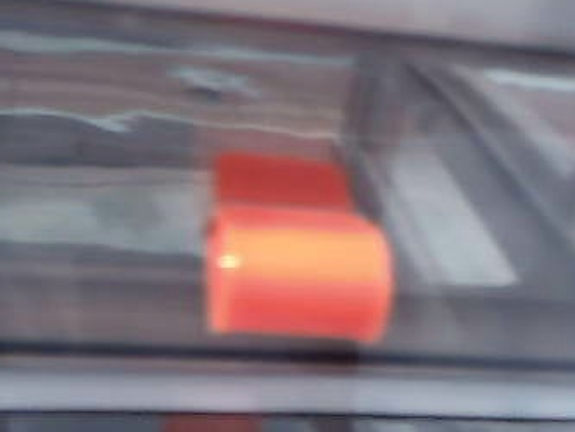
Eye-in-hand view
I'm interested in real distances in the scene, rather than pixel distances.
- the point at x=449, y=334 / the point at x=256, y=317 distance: 3.6cm.
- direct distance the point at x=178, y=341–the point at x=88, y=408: 1.4cm.
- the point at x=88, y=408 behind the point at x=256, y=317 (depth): 2.0cm.
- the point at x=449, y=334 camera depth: 10.1cm.
